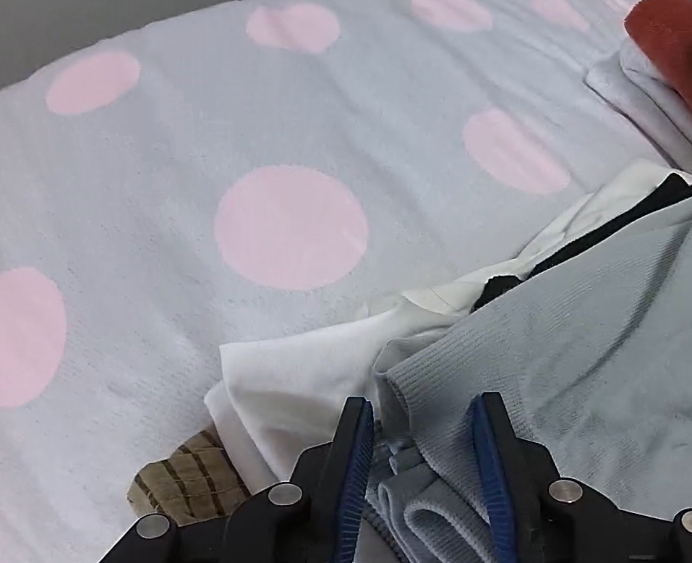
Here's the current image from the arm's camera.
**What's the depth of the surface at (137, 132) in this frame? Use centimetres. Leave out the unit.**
24.0

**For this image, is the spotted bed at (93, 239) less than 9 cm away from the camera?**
no

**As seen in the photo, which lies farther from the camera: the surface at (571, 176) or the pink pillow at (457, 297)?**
no pink pillow in this image

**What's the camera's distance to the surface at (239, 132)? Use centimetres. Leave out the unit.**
24.4

